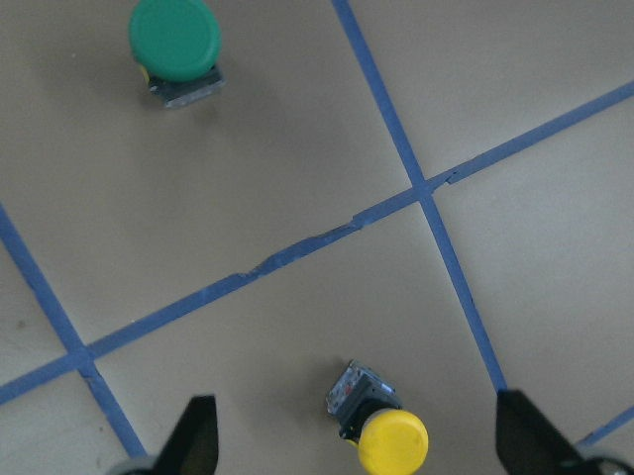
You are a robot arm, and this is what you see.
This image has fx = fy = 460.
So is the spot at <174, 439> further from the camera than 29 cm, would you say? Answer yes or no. no
